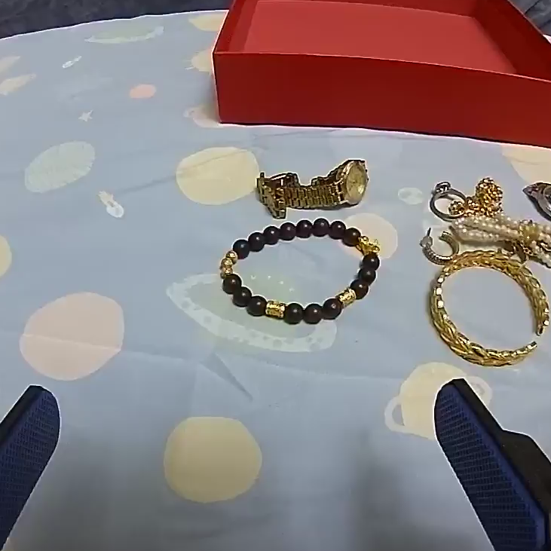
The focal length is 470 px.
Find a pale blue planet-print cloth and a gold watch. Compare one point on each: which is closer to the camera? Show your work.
Pale blue planet-print cloth: pixel (249, 540), depth ≈ 13.6 cm
Gold watch: pixel (345, 184), depth ≈ 22.6 cm
Depths: 13.6 < 22.6
Answer: pale blue planet-print cloth
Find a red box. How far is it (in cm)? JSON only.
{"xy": [320, 41], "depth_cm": 36.4}
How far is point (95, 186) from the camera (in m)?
0.255
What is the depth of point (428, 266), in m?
0.207
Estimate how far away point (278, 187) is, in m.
0.235
